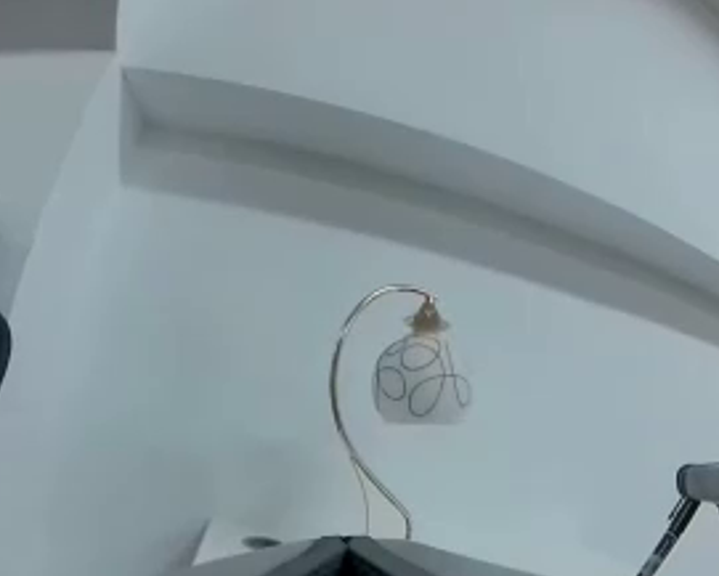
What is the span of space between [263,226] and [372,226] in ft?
0.713

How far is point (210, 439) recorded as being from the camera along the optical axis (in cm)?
62.6

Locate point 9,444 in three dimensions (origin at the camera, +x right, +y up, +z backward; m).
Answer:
(-0.498, -0.211, -0.426)

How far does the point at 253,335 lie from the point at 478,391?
456 mm

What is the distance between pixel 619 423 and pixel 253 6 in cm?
122.1

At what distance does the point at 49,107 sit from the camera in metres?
0.528

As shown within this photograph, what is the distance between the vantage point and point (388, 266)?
0.799 metres

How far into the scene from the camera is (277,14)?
2.344 ft

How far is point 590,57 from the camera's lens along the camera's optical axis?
943 millimetres

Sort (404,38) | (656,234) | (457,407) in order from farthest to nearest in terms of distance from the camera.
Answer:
(656,234) > (404,38) > (457,407)

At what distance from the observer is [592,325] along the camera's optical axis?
2.943 feet

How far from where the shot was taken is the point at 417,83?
74.1 centimetres

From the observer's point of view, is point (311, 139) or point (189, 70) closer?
point (189, 70)

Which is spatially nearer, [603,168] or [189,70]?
[189,70]

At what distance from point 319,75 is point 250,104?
0.136 meters

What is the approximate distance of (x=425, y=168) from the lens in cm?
81.9

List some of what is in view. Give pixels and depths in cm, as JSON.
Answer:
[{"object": "pen", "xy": [653, 561], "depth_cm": 19.6}]

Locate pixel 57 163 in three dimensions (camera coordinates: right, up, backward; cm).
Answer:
(-44.8, 19.9, -50.6)
